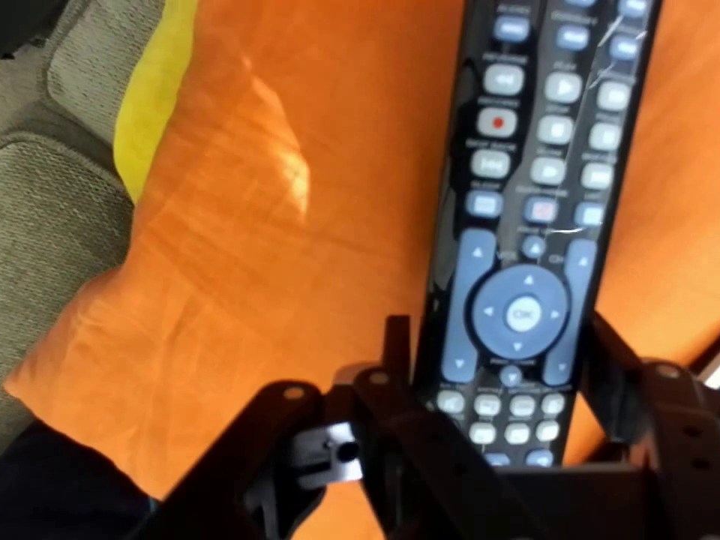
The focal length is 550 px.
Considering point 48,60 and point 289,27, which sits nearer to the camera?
point 289,27

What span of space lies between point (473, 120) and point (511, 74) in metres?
0.01

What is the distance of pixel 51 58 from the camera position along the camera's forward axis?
40.2 centimetres

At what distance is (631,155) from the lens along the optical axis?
0.17 meters

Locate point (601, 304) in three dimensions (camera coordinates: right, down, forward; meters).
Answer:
(0.085, 0.012, 0.188)

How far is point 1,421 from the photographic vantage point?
1.450 ft

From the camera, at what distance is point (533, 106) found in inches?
5.04

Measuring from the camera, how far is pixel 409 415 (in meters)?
0.10

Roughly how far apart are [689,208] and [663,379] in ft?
0.29

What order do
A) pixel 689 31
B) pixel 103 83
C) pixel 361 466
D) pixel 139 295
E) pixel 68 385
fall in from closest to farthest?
pixel 361 466 → pixel 689 31 → pixel 139 295 → pixel 68 385 → pixel 103 83

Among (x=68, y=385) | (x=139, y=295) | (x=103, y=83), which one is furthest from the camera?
(x=103, y=83)

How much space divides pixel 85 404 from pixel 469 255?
0.21 meters

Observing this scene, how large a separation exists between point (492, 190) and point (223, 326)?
12.1cm

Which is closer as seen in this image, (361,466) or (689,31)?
(361,466)

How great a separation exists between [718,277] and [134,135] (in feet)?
0.93

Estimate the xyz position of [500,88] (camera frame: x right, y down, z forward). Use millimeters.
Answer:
(33, -43, 128)

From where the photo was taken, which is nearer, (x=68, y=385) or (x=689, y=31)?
(x=689, y=31)

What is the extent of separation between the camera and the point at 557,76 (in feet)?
0.41

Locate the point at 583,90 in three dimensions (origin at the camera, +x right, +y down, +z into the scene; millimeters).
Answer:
(53, -42, 127)

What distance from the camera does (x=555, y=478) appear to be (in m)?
0.09

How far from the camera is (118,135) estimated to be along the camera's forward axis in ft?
1.01

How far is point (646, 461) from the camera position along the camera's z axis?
9.7cm

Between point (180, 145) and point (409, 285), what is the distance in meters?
0.10
